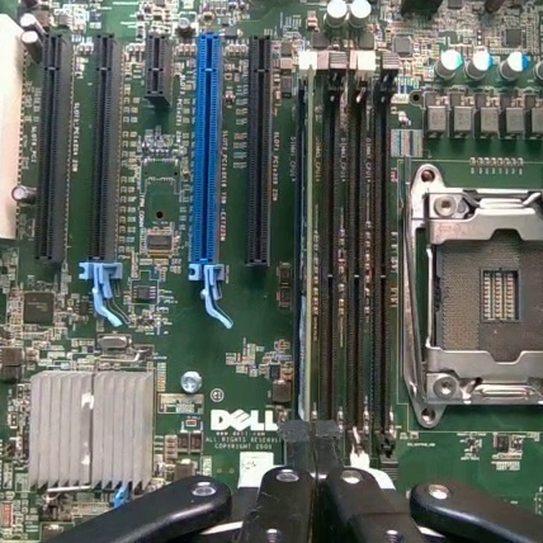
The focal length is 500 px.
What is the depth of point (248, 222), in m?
0.195
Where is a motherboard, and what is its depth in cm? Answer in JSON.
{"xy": [254, 193], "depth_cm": 19.3}
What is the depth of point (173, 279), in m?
0.198
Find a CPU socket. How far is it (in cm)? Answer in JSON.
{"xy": [499, 263], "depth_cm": 19.6}
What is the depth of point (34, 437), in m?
0.184
